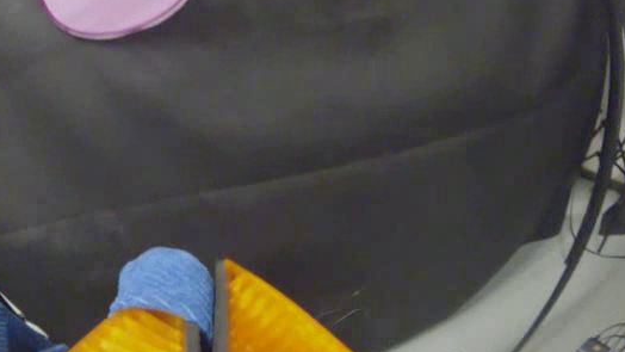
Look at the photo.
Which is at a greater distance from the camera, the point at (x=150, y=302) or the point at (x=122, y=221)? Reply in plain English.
Of the pair the point at (x=150, y=302) and the point at (x=122, y=221), the one farther out is the point at (x=122, y=221).
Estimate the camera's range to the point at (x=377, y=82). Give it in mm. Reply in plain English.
Measured from the camera, the point at (x=377, y=82) is 547 millimeters away.
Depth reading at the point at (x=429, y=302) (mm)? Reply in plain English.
The picture puts the point at (x=429, y=302) at a depth of 845 millimeters.
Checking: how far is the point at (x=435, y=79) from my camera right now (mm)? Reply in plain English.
Seen from the camera, the point at (x=435, y=79) lies at a depth of 572 millimeters.
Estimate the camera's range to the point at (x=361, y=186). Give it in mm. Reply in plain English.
The point at (x=361, y=186) is at a depth of 606 millimeters.
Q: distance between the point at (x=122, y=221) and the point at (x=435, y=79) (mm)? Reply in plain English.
Measured point to point, the point at (x=122, y=221) and the point at (x=435, y=79) are 550 millimeters apart.
